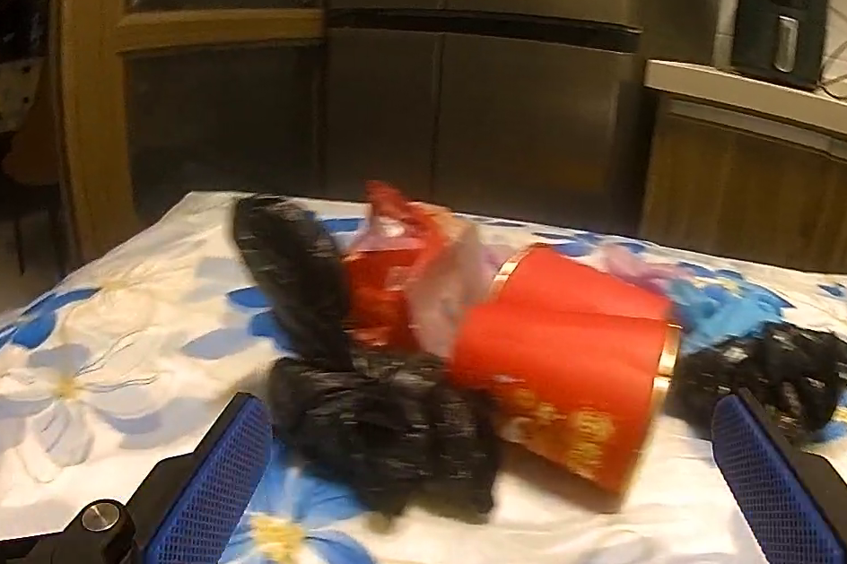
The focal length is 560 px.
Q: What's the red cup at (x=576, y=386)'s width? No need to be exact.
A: 6cm
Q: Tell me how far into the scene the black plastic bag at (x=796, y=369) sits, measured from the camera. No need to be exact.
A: 23cm
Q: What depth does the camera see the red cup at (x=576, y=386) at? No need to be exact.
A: 20cm
